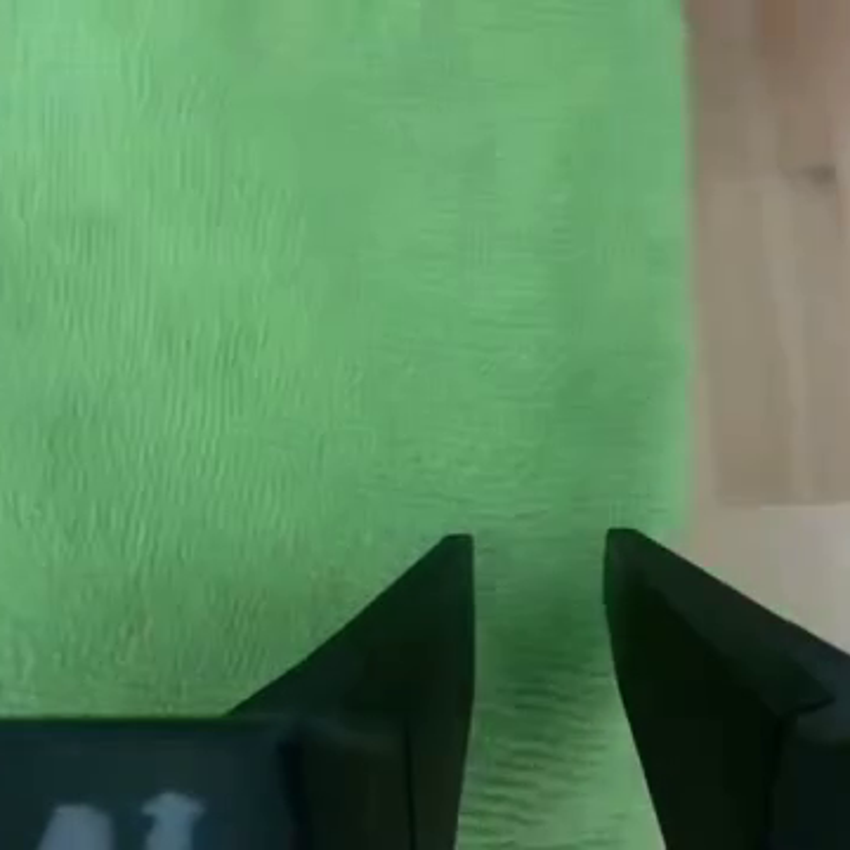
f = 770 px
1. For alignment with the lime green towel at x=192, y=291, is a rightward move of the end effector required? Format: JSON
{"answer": false}
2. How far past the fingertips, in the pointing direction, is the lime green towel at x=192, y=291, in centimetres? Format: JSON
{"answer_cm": 4.2}
